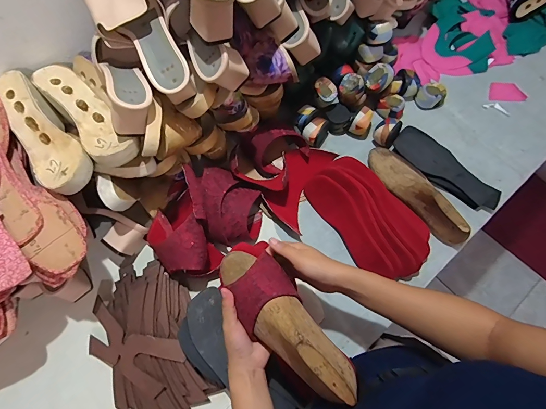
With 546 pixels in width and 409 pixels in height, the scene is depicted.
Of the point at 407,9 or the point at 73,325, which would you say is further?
the point at 407,9

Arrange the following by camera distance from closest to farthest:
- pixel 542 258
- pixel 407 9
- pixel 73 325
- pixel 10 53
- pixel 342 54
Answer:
pixel 10 53 < pixel 73 325 < pixel 342 54 < pixel 407 9 < pixel 542 258

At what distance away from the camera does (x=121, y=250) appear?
1.853ft

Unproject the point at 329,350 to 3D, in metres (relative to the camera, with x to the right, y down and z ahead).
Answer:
(0.071, 0.183, 0.396)

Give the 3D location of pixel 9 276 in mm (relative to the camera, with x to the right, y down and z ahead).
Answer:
(-354, 96, 425)

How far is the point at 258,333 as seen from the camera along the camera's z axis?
1.385 ft

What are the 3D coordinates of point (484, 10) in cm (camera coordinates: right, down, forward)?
(55.2, -50.8, 82.7)

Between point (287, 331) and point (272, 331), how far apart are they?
3.6 cm

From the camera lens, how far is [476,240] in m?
1.330

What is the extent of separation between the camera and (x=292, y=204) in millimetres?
635

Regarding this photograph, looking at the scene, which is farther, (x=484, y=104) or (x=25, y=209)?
(x=484, y=104)

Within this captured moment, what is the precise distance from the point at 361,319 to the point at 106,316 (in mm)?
441

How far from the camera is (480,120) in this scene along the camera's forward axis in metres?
0.726

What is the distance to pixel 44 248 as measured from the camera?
0.449 m

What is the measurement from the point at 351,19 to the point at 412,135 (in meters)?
0.274

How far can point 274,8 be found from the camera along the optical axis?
18.33 inches

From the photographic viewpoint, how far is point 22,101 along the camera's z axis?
1.622ft

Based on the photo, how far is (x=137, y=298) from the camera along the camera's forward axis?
52.7cm

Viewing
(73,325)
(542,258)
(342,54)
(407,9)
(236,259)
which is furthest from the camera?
(542,258)

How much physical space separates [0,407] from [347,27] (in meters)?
0.932

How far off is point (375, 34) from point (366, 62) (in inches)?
2.48

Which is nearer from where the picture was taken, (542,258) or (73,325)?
(73,325)

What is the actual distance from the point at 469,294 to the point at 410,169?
0.995m
